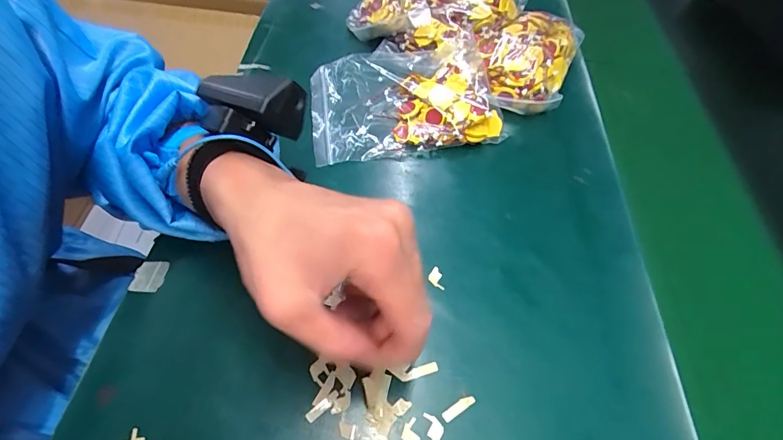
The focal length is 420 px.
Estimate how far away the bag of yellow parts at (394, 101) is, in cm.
39.1
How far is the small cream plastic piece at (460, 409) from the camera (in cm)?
25.2
